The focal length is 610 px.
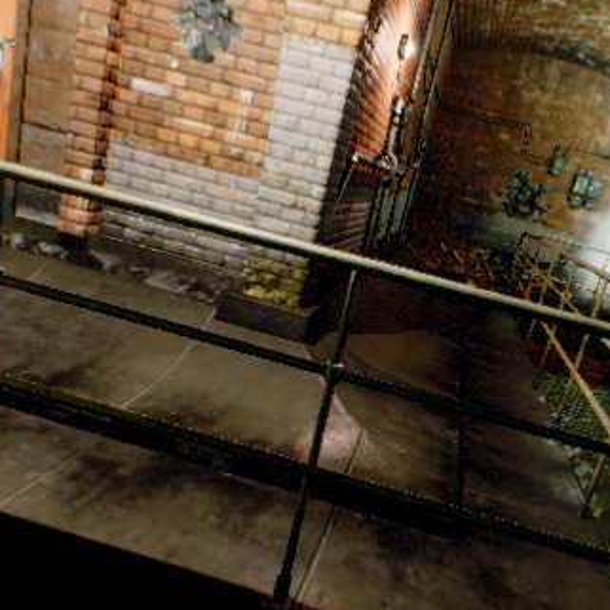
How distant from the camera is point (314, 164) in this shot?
4.00 meters

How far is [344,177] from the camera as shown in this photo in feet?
16.9

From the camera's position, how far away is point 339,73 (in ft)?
12.6

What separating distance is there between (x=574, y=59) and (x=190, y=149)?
1071 centimetres

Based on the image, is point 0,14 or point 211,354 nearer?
point 211,354

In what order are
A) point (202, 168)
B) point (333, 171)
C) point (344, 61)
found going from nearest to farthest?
1. point (344, 61)
2. point (333, 171)
3. point (202, 168)

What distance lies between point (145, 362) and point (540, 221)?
1139 centimetres

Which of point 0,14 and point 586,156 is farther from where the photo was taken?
point 586,156

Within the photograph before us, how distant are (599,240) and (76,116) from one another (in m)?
11.5

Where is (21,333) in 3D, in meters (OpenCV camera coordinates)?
(-1.69, 0.19, 3.95)

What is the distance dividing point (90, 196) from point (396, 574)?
6.21 ft

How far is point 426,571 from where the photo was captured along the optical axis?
2560 millimetres

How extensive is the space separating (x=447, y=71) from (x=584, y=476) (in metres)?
8.98

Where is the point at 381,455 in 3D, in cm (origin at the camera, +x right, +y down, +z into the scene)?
(43, 84, 330)

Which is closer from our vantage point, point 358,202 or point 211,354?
point 211,354

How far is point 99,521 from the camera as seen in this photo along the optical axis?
253 cm

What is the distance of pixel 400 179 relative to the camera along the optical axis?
936 centimetres

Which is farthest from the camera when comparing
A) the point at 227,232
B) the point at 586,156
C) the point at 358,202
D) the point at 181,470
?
the point at 586,156

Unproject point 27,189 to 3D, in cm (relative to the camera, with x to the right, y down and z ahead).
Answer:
(-192, -79, 467)

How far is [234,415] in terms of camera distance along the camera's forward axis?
346 centimetres

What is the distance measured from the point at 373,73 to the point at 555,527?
413cm

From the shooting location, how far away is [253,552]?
2.50 metres

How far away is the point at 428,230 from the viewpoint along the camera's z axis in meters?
13.0
